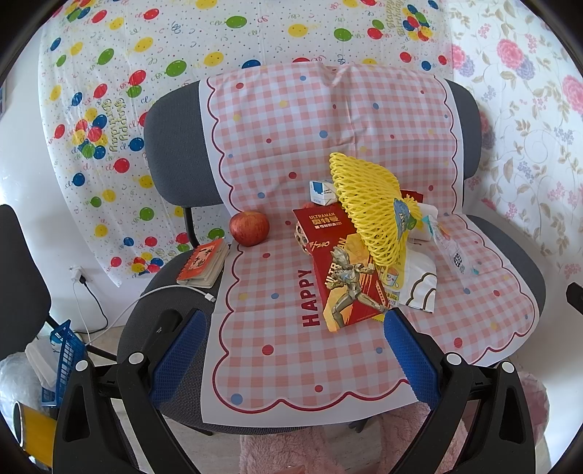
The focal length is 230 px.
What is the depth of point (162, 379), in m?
0.060
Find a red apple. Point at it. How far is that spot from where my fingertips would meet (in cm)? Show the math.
Where the fingertips would meet: at (293, 306), depth ~ 13.1 cm
Red apple: at (250, 228), depth ~ 43.0 cm
Forward = object depth - fingertip depth = 43.0 - 13.1 = 29.9 cm
Right of the fingertips ~ -8.4 cm
Down from the fingertips ~ -7.3 cm
Straight-line distance = sqrt(forward**2 + right**2 + down**2) = sqrt(29.9**2 + (-8.4)**2 + (-7.3)**2) = 31.9 cm
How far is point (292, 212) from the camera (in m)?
0.475
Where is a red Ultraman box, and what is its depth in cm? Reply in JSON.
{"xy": [343, 270], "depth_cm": 28.6}
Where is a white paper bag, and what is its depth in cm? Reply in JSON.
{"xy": [419, 284], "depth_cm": 29.9}
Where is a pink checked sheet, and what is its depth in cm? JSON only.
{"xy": [277, 182], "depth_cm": 42.6}
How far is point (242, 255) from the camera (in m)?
0.432
